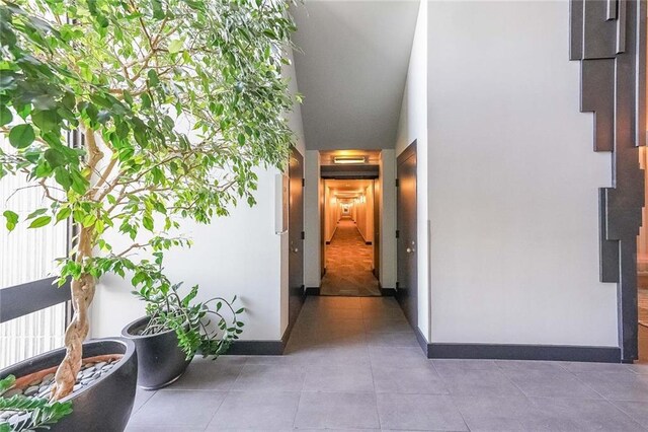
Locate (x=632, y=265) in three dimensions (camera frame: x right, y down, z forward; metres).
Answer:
(2.81, 0.45, 2.69)

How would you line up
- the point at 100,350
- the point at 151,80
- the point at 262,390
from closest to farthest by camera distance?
the point at 151,80, the point at 100,350, the point at 262,390

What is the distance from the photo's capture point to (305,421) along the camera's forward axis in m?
1.94

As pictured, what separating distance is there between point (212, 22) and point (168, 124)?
46 centimetres

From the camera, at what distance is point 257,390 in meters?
2.28

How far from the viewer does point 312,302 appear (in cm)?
457

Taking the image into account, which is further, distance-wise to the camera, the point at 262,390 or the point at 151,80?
the point at 262,390

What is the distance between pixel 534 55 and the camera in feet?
9.23

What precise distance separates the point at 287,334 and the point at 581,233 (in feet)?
9.96

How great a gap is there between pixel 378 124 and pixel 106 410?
4.25 metres

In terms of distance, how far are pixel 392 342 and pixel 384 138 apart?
3.02 m

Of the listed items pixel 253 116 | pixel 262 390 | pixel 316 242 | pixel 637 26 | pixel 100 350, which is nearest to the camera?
pixel 253 116

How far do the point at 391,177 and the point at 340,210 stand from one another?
17.5 m

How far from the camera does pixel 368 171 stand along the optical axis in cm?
575

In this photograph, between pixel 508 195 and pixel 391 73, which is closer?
pixel 508 195

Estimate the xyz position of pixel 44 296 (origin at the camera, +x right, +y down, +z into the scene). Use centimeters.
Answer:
(-222, 64, 234)

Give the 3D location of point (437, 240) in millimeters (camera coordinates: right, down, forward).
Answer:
(1104, 240, 2859)

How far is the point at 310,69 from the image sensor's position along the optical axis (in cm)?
369

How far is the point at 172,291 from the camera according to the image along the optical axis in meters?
2.73

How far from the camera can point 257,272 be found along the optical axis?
2.87 m

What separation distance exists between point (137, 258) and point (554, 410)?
11.7ft

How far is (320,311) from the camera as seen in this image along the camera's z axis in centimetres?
414

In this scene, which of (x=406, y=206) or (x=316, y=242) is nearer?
(x=406, y=206)
